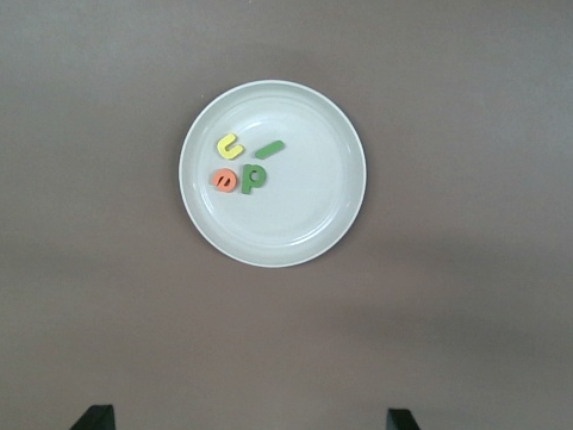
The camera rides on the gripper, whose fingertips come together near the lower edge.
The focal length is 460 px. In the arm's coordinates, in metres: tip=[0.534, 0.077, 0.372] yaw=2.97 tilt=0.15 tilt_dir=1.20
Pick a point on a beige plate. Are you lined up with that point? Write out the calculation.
Beige plate: at (300, 226)
Where the gripper would land: (281, 218)
Error right in the picture ≈ 0.022 m
Error up in the picture ≈ -0.009 m
Picture right, in the arm's axes = (cos(yaw), sin(yaw)) = (cos(2.97), sin(2.97)) = (-0.985, 0.171)
Picture up, in the arm's axes = (-sin(yaw), cos(yaw)) = (-0.171, -0.985)
Move = error right × picture right + error up × picture up = 0.022 × (-0.985, 0.171) + (-0.009) × (-0.171, -0.985) = (-0.020, 0.013) m
Goal = tip + move = (0.534, 0.077) + (-0.020, 0.013) = (0.514, 0.090) m
Distance to move = √((-0.020)² + 0.013²) = 0.024 m
Lined up (within 0.02 m)? 0.024 ≥ 0.02, so no
